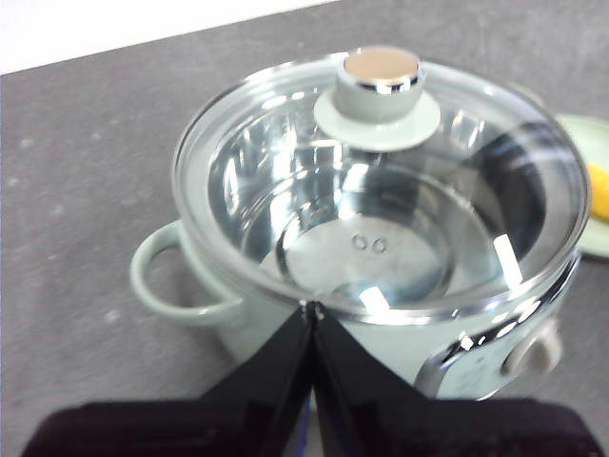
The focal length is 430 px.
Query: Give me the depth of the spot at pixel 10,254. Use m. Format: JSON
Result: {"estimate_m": 0.400}
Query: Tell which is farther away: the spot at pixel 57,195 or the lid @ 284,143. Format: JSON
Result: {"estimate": "spot at pixel 57,195"}
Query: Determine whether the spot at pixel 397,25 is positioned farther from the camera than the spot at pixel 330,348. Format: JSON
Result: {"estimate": true}
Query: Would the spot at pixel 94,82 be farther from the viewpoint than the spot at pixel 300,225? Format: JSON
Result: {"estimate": true}
